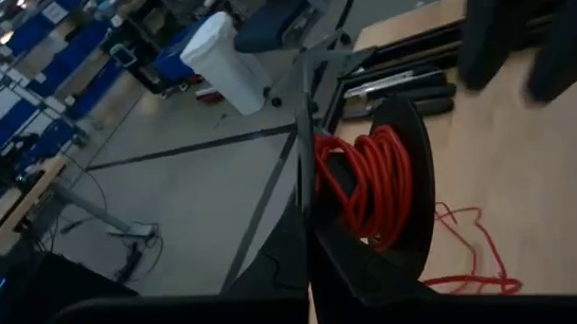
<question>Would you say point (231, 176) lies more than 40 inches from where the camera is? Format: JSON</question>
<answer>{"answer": true}</answer>
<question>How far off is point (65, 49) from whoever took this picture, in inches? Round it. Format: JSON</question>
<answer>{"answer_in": 192}</answer>
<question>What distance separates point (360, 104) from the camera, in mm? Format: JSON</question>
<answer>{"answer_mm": 521}</answer>
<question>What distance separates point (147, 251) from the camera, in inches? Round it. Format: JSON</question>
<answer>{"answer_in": 87}</answer>
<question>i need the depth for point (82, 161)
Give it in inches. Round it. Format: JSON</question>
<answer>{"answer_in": 185}</answer>
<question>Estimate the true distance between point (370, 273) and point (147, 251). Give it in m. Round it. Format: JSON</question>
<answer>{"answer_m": 2.41}</answer>
